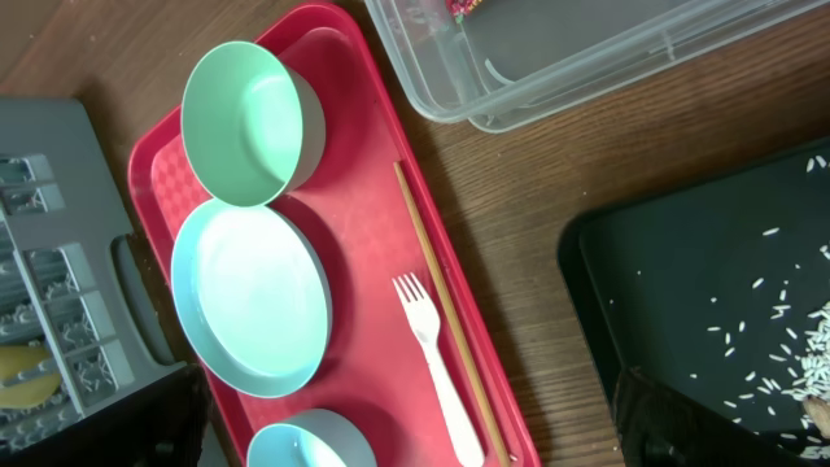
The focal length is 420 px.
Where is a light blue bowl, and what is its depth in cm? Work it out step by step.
Position in the image: (324, 440)
Edge pixels: (253, 437), (363, 437)
Size in the image = 363 - 253 = 110 px
Real size ~ 9.5 cm
Distance = focal length * real size / size in the image = 420 * 9.5 / 110 = 36.3 cm
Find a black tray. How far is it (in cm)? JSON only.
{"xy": [672, 251], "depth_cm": 24.4}
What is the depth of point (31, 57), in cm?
48.7
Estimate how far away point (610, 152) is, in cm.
25.2
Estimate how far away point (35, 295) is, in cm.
37.5
